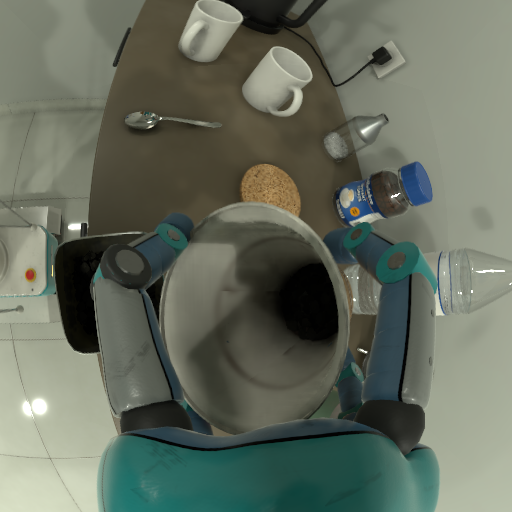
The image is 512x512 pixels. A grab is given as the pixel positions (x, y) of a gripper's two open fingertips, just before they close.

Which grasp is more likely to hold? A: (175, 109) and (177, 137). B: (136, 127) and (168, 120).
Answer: A

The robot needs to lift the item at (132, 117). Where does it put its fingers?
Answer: [[167, 114], [167, 131]]

